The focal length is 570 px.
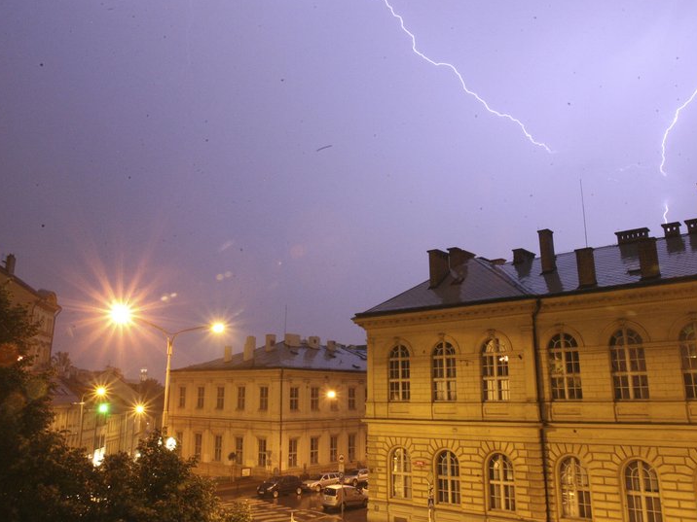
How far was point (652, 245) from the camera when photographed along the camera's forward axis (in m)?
27.0

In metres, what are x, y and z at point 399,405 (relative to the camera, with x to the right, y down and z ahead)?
(3.03, 8.45, 33.75)

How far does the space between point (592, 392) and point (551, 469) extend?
433 cm

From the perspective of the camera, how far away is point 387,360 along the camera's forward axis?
34.9 meters

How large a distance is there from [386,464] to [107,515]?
26083 mm

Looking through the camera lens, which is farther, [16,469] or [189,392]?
[189,392]

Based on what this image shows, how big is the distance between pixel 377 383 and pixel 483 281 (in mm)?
8878

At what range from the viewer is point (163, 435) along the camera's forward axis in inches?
497

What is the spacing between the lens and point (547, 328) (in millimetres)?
29466

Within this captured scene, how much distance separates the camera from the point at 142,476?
36.6 ft

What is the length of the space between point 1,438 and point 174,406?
60.4 meters

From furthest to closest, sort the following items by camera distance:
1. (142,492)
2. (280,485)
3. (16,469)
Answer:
(280,485), (142,492), (16,469)

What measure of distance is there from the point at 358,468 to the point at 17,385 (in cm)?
5296

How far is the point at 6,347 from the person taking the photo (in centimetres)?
974

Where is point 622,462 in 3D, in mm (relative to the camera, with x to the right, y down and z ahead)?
(12636, 9265, 26243)

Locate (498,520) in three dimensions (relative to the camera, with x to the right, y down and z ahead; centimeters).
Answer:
(759, 1302, 2902)

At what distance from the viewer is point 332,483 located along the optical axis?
152ft

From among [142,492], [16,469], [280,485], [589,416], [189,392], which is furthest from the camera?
[189,392]

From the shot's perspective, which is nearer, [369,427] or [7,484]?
[7,484]

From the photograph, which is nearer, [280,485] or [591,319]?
[591,319]

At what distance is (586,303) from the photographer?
28207 mm

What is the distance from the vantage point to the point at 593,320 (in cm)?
2809

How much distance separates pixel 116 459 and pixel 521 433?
22.8m
